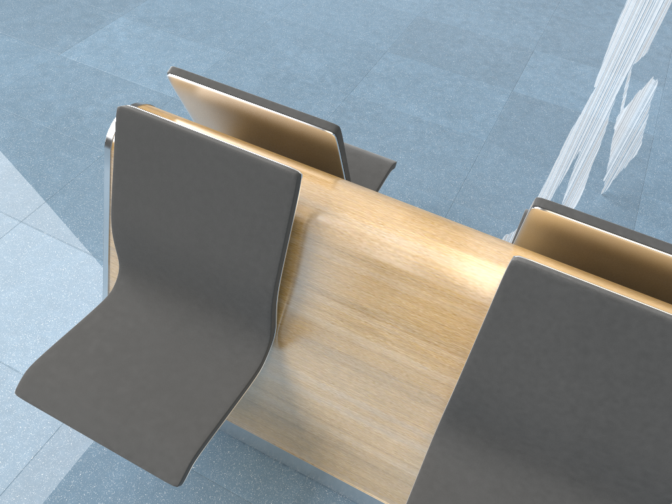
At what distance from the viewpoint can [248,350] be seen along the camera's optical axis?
1.54 metres

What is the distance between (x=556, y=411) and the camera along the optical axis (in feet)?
3.99

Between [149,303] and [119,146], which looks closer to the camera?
[119,146]

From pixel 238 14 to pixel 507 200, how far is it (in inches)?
79.3

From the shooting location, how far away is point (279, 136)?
1518mm

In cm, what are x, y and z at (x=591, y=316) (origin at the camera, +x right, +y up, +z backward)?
(49, -12, -111)

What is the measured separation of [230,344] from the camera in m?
1.55

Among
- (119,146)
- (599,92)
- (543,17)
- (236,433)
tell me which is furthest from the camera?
(543,17)

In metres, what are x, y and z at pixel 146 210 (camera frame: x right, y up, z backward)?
(-0.47, 0.10, -1.46)

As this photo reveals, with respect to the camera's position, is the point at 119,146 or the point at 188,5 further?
the point at 188,5

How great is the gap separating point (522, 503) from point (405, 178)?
157 centimetres

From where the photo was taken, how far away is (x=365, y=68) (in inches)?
125

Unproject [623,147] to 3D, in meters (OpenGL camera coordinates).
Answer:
(1.19, 0.43, -2.40)

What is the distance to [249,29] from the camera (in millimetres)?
3374

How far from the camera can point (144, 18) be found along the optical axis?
3.38 metres

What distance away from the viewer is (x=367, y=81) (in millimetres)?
3100

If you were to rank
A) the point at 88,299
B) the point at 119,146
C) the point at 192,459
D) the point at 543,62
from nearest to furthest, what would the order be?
the point at 192,459 → the point at 119,146 → the point at 88,299 → the point at 543,62

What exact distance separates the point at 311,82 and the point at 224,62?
1.62 feet

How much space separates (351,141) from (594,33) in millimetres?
1923

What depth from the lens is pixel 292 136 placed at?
1480mm

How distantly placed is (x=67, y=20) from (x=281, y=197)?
9.03 feet

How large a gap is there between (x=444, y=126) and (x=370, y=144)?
0.41 m
